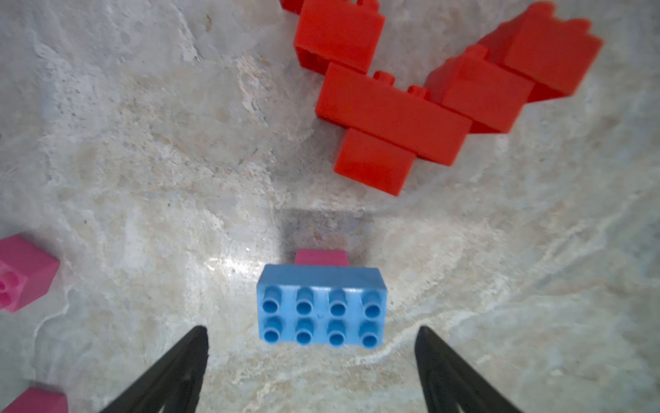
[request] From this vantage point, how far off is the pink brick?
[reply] Approximately 5.5 inches.
